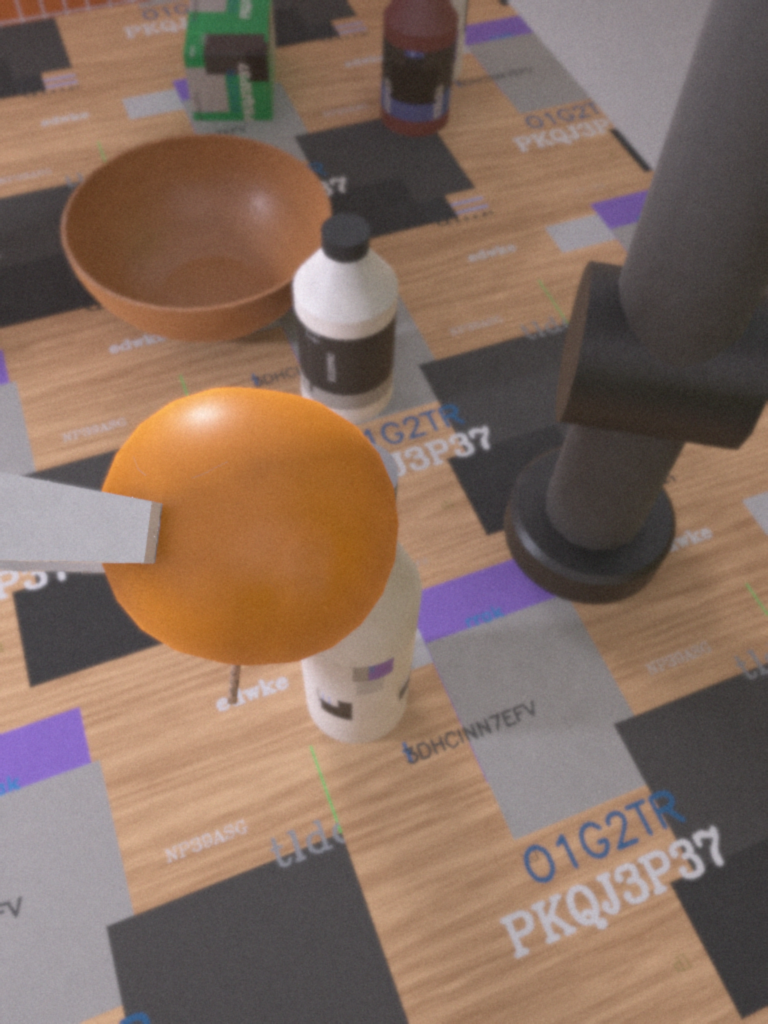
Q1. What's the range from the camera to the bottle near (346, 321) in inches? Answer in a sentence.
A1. The range from the camera to the bottle near (346, 321) is 21.4 inches.

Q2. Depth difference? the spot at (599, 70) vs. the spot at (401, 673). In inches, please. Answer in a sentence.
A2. From the viewpoint, the spot at (599, 70) is farther than the spot at (401, 673) by approximately 64.9 inches.

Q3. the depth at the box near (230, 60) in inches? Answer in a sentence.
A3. The distance from the camera to the box near (230, 60) is 30.2 inches.

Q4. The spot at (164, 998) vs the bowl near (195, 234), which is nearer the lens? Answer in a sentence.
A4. Between the spot at (164, 998) and the bowl near (195, 234), the one more in the foreground is the spot at (164, 998).

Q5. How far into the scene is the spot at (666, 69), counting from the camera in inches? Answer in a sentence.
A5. Relative to the camera, the spot at (666, 69) sits at a depth of 82.6 inches.

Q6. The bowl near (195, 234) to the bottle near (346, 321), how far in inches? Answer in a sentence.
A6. The 3D distance between the bowl near (195, 234) and the bottle near (346, 321) comes to 9.5 inches.

